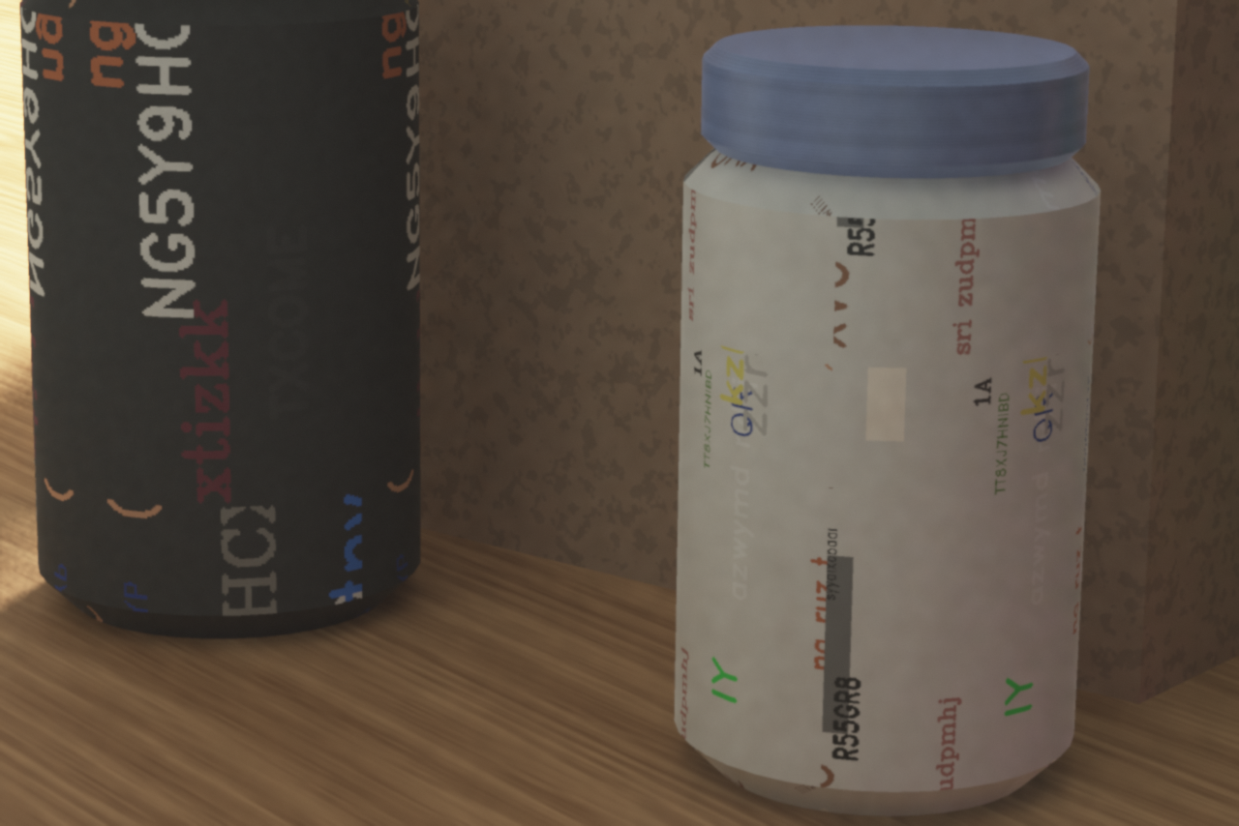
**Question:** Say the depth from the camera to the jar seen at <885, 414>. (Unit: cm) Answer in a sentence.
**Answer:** It's 43.8 cm away.

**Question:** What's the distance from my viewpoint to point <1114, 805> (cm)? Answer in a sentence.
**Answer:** That's 46.4 cm.

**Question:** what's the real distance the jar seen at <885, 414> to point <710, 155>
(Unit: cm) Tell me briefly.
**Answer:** Approximately 4.9 cm.

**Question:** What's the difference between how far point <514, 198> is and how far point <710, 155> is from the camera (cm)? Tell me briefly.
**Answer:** Estimated 11.5 cm.

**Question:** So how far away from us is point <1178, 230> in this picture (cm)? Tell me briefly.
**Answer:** About 49.4 cm from the camera.

